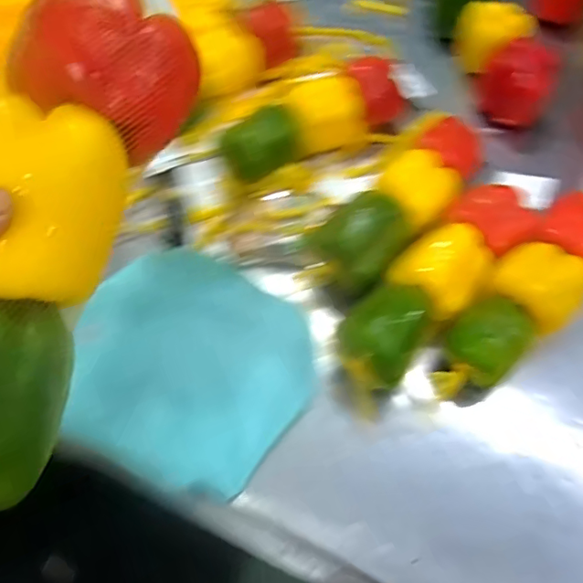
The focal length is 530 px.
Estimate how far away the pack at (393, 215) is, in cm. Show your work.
Edges: (467, 125), (320, 279)
Physical size ≈ 25.0 cm
Apparent size = √((467 − 320)² + (279 − 125)²) = 213 px
Distance = focal length × physical size ÷ apparent size = 530 × 25.0 ÷ 213 = 62.2 cm
